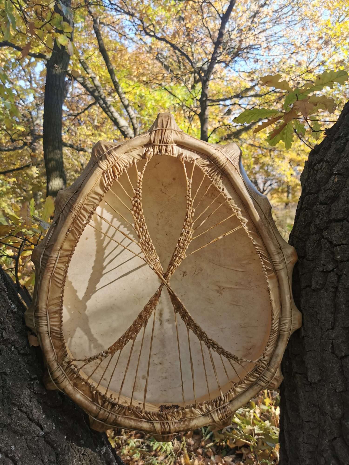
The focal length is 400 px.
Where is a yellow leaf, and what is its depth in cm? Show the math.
Location: (275, 82)
Edge pixels: (260, 78), (290, 87)
Span in pixels = sqrt((290 - 260)^2 + (87 - 78)^2) = 31 px
Physical span ≈ 5.5 cm
Depth = focal length * physical span / span in pixels = 400 * 5.5 / 31 = 71.0 cm
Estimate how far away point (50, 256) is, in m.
0.628
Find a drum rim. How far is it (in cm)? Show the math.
Location: (52, 259)
Edge pixels: (143, 135), (166, 433)
Span in pixels = sqrt((166 - 143)^2 + (433 - 135)^2) = 299 px
Physical span ≈ 48.7 cm
Depth = focal length * physical span / span in pixels = 400 * 48.7 / 299 = 65.2 cm
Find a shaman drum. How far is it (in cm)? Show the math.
Location: (163, 285)
Edge pixels: (158, 436), (168, 115)
Span in pixels = sqrt((168 - 158)^2 + (436 - 115)^2) = 321 px
Physical span ≈ 61.5 cm
Depth = focal length * physical span / span in pixels = 400 * 61.5 / 321 = 76.6 cm
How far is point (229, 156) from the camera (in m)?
0.674
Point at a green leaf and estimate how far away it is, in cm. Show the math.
Location: (256, 114)
Edge pixels: (233, 119), (280, 111)
Span in pixels = sqrt((280 - 233)^2 + (119 - 111)^2) = 48 px
Physical span ≈ 8.6 cm
Depth = focal length * physical span / span in pixels = 400 * 8.6 / 48 = 71.7 cm
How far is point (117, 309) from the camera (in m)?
0.867
